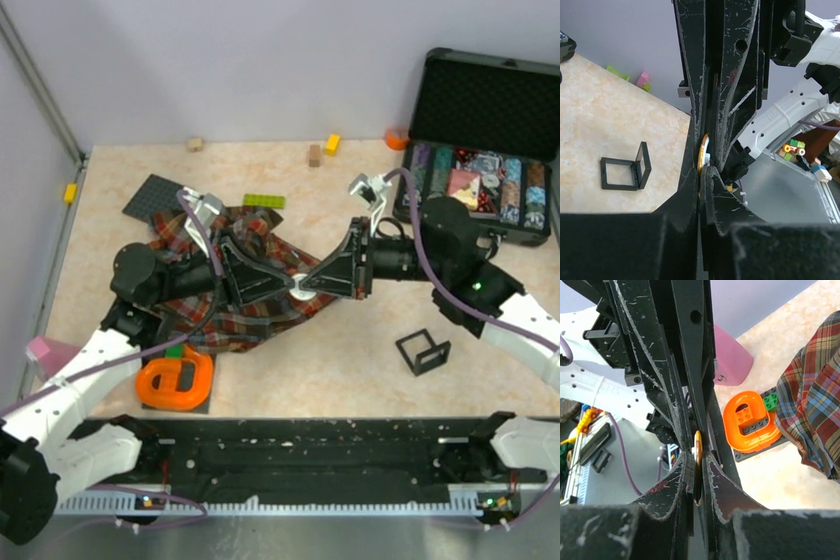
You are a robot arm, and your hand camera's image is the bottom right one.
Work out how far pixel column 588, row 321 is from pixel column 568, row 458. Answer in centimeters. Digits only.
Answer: 96.5
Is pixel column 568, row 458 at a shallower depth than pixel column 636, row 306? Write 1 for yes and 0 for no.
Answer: 0
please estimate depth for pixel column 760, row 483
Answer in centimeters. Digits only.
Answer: 45.7
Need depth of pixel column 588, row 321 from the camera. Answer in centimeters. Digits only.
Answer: 31.7
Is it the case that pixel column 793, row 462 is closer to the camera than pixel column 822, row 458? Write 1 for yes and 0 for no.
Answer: 0
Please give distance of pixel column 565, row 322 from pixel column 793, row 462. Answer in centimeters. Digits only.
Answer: 40.8
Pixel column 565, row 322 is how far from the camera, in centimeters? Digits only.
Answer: 32.7
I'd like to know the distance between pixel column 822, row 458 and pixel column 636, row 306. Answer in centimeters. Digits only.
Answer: 33.1
